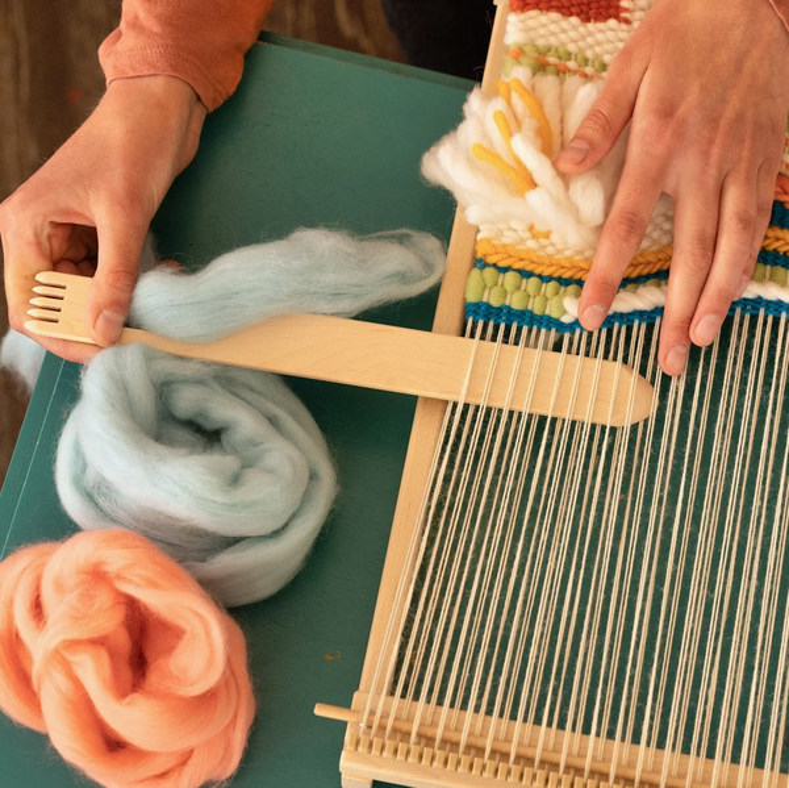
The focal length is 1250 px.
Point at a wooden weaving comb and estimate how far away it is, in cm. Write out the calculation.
Location: (383, 361)
Edges: (30, 303), (651, 397)
Apparent size = √((651 - 30)² + (397 - 303)²) = 628 px
Physical size ≈ 26.0 cm
Distance = focal length × physical size / apparent size = 1250 × 26.0 / 628 = 51.8 cm
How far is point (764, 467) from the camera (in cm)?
53.0
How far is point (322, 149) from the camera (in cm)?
60.4
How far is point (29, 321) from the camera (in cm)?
51.7
